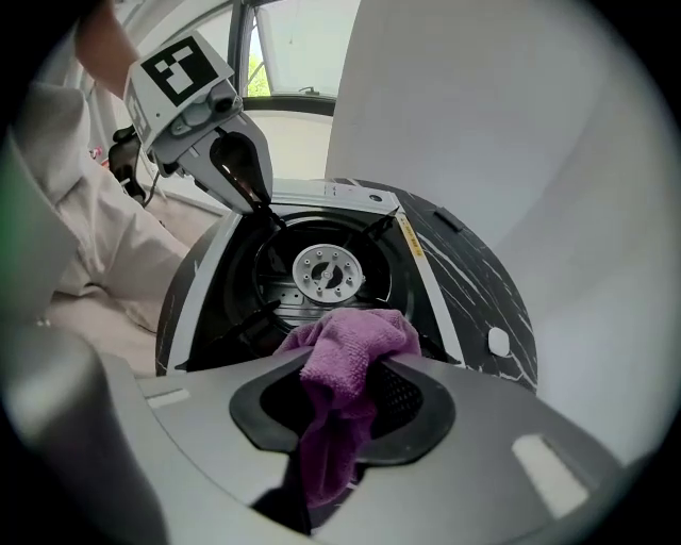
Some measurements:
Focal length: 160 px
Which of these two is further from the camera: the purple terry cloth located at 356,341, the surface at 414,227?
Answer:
the surface at 414,227
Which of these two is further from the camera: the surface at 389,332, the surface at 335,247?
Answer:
the surface at 335,247
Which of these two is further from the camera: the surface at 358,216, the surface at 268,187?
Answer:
the surface at 358,216
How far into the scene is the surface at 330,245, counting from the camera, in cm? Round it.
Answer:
approx. 17 centimetres
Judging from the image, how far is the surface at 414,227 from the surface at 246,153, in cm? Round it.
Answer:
approx. 37 centimetres
